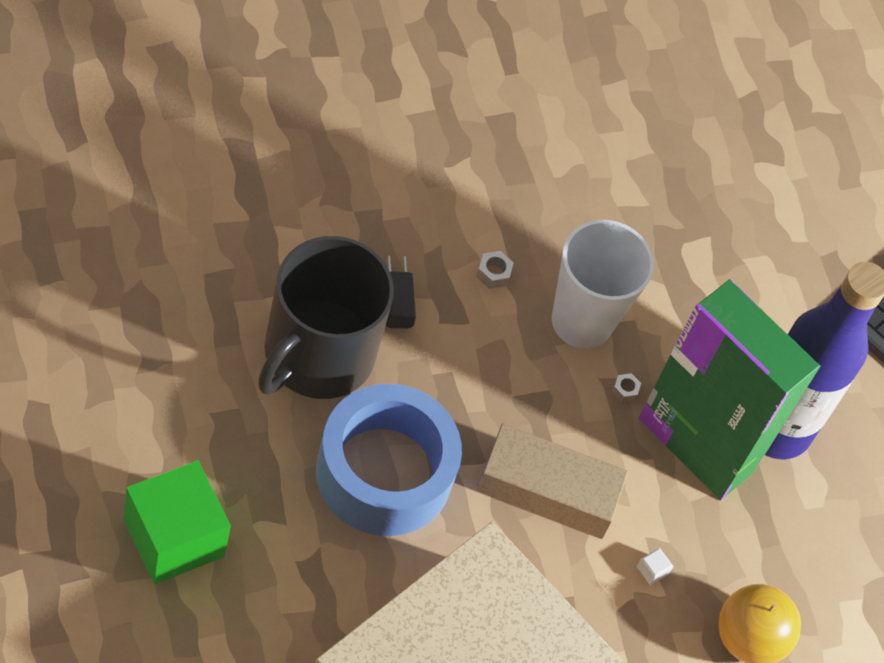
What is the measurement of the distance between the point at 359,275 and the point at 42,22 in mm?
371

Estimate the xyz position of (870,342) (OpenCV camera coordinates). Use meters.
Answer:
(0.349, 0.009, 1.899)

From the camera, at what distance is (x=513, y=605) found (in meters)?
1.657

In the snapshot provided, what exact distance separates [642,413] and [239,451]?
318mm

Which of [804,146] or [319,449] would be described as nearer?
[319,449]

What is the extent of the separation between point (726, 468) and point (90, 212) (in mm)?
541

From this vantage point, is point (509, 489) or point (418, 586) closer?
point (418, 586)

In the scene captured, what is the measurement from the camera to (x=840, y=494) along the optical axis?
183.8 centimetres

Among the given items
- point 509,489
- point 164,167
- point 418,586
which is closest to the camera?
point 418,586

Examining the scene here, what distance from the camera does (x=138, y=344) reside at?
5.920ft

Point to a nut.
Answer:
(498, 261)

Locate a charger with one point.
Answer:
(401, 299)

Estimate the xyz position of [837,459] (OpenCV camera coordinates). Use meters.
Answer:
(0.315, 0.102, 1.853)

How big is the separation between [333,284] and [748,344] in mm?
341

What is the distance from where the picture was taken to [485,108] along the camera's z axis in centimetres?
196.6

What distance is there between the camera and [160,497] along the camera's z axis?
1682 millimetres

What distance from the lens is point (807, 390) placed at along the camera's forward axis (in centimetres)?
174.8

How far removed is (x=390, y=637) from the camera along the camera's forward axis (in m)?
1.630

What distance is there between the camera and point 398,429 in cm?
180.0
